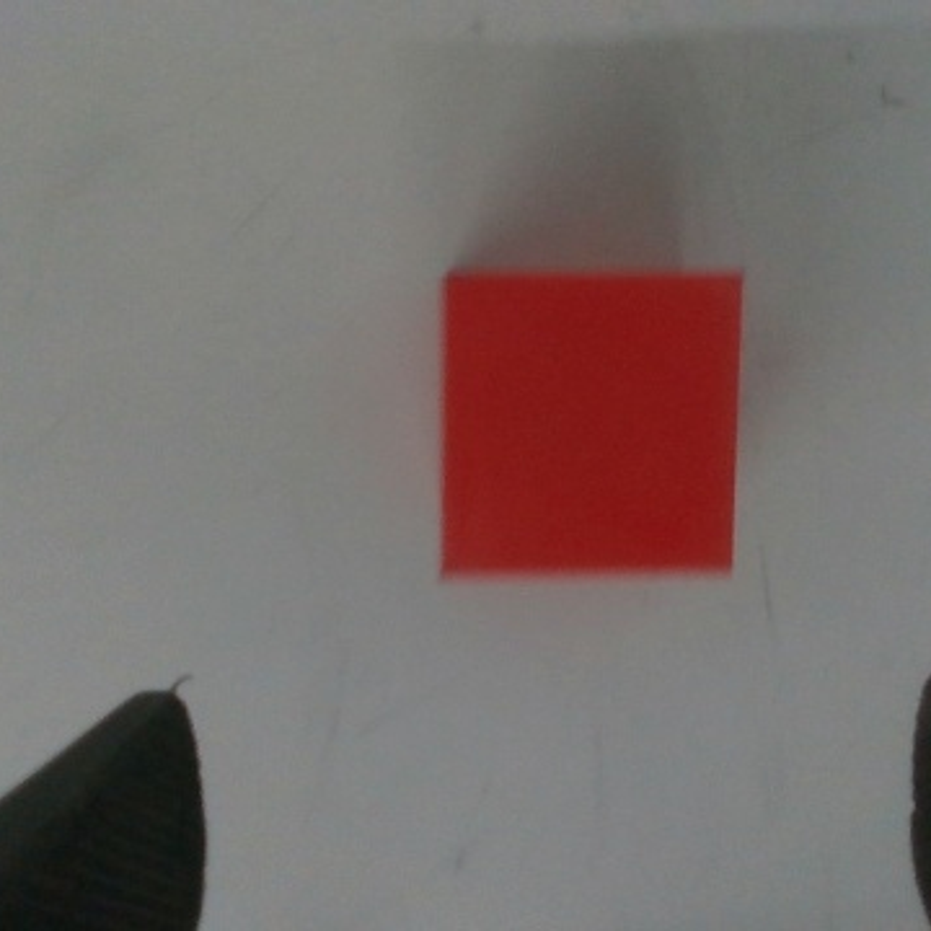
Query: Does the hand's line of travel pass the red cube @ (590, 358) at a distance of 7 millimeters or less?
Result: no
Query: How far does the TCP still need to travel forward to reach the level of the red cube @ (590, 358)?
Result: approx. 8.4 centimeters
